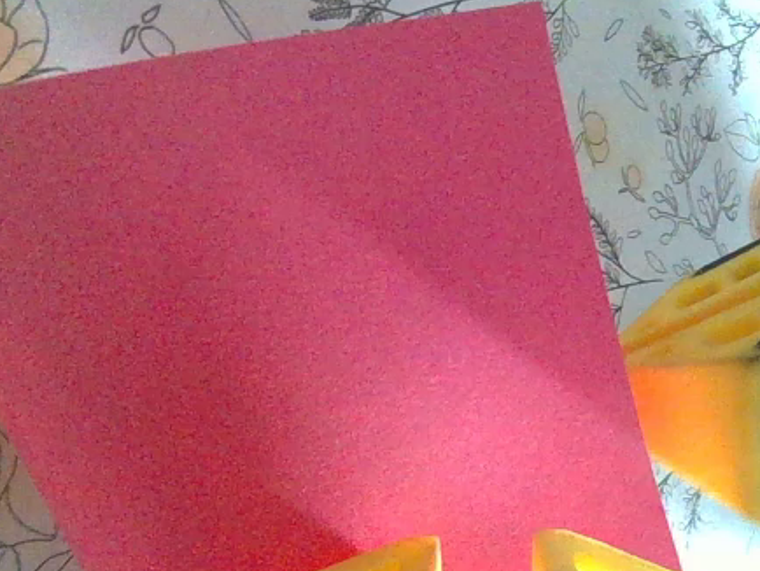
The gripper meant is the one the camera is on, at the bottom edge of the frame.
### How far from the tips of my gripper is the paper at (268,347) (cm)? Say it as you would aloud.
four centimetres

